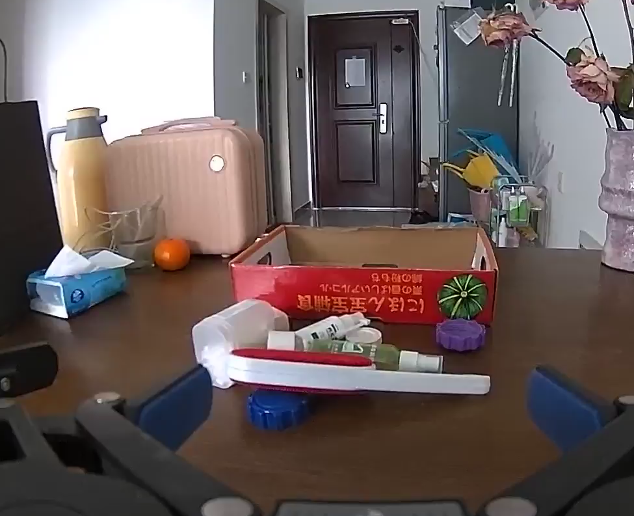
The range from the camera to pixel (431, 112) is 4777 millimeters.
The camera is separated from pixel (317, 271) by 577 millimeters.
Subtracting the depth of pixel (612, 465) from that of pixel (14, 111) gives 584 millimeters.
From the viewpoint of this photo, pixel (132, 475) is 65 millimeters away.
Pixel (110, 61) sits 3077 millimeters from the camera.
Relative to the camera, pixel (514, 4) sits at a depth of 2806 millimeters.
Pixel (14, 111) and pixel (110, 61) sit about 2891 millimeters from each other.
